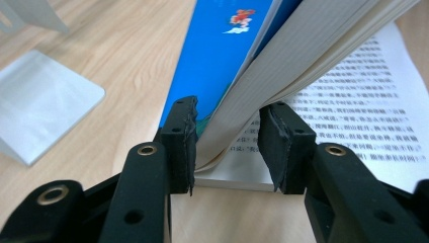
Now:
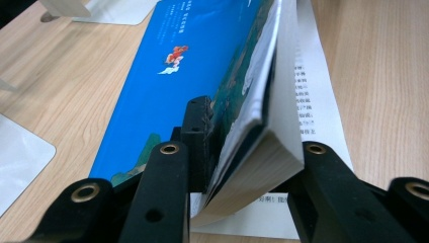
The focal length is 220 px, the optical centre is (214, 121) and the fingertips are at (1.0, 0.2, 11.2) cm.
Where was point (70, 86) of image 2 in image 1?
[117, 36]
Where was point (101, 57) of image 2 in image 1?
[150, 12]
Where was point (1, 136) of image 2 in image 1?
[46, 75]
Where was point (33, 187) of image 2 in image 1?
[83, 124]
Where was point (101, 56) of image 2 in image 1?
[150, 11]
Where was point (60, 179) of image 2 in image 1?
[111, 119]
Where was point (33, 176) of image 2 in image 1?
[83, 114]
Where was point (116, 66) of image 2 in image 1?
[166, 22]
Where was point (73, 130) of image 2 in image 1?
[123, 75]
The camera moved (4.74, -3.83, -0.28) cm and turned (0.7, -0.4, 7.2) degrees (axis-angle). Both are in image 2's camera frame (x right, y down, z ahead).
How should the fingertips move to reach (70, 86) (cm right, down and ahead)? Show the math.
Match in image 1: (117, 36)
Lens distortion: small
Corrected for the turn = (117, 36) rotated by (-0.7, 0.4, -7.2) degrees = (110, 52)
Parallax in x = 110 - 70 = 40 px
Pixels from centre = 110 - 214 = -104 px
Depth = (focal length · move right - pixels from centre · move ahead) / parallax = (220 · 4.74 - (-104) · (-0.28)) / 40 = (1042.8 - 29.12) / 40 = 1013.68 / 40 = 25.3 cm
Right of the camera ≈ -16.8 cm
Down from the camera ≈ -4.1 cm
From the fingertips = (right, down, depth) - fingertips = (-16.8, -4.1, 25.3) - (1.0, 0.2, 11.2) = (-17.8, -4.3, 14.1) cm
If I closed now, would that point be between the fingertips? no
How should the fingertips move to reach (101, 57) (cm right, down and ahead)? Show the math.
Match in image 1: (150, 12)
Lens distortion: small
Corrected for the turn = (150, 12) rotated by (-0.7, 0.4, -7.2) degrees = (139, 24)
Parallax in x = 139 - 101 = 38 px
Pixels from centre = 139 - 214 = -75 px
Depth = (focal length · move right - pixels from centre · move ahead) / parallax = (220 · 4.74 - (-75) · (-0.28)) / 38 = (1042.8 - 21) / 38 = 1021.8 / 38 = 26.9 cm
Right of the camera ≈ -14.0 cm
Down from the camera ≈ -7.9 cm
From the fingertips = (right, down, depth) - fingertips = (-14.0, -7.9, 26.9) - (1.0, 0.2, 11.2) = (-15.0, -8.1, 15.7) cm
If I closed now, would that point be between the fingertips? no
